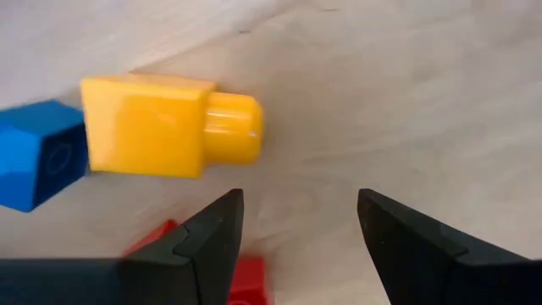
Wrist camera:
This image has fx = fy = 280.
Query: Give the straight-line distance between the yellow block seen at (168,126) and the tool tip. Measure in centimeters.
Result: Approx. 5.7 cm
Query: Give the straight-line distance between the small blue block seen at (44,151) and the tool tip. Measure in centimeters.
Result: Approx. 9.5 cm
